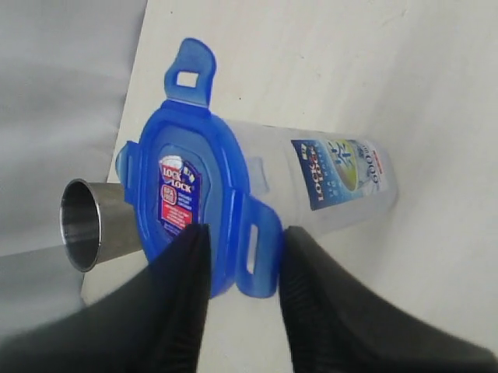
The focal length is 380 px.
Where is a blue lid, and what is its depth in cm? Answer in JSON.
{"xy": [184, 175], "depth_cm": 15.9}
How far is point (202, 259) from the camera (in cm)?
11.0
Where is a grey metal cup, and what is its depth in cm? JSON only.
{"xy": [92, 224], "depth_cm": 41.7}
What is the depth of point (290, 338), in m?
0.10
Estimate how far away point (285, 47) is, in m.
0.36
